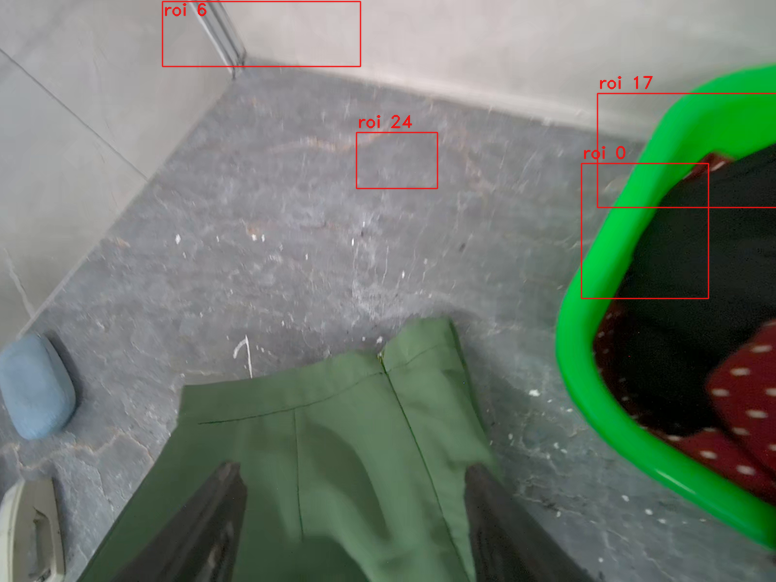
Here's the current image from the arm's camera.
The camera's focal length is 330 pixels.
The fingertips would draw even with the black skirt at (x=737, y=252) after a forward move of 4.4 inches.
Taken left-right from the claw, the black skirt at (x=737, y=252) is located 8.4 inches to the right.
